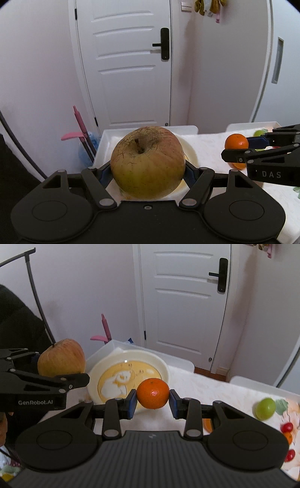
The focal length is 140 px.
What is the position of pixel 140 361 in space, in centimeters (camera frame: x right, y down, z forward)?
(-3.2, 0.3, 39.7)

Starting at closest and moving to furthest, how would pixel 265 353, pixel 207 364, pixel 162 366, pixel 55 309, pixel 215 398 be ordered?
pixel 215 398, pixel 162 366, pixel 265 353, pixel 55 309, pixel 207 364

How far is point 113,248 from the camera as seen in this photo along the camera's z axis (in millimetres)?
765

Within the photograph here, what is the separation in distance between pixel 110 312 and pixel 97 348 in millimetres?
293

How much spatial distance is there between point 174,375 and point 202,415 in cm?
27.0

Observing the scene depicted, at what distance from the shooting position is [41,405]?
3.48 inches

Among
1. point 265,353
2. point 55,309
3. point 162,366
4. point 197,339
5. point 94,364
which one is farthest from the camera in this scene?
point 197,339

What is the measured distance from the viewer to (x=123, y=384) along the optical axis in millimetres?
341

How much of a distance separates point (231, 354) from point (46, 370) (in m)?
1.343

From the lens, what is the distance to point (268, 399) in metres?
0.222

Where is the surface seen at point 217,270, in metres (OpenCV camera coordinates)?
(0.487, -0.660, 0.793)

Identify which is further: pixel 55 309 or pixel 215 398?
pixel 55 309

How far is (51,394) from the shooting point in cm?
9.6

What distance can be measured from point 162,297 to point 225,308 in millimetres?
542

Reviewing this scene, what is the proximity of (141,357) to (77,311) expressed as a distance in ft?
2.060

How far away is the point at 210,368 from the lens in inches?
53.72

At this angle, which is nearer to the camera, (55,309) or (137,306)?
(55,309)

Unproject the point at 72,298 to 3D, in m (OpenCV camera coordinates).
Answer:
(-0.466, -0.367, 0.672)

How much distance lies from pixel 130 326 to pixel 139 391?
1.264 m

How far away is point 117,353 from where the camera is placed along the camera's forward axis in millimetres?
391

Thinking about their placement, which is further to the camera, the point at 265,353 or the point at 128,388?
the point at 265,353

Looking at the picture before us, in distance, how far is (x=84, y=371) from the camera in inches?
6.90

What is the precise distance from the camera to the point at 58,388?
10.9 cm
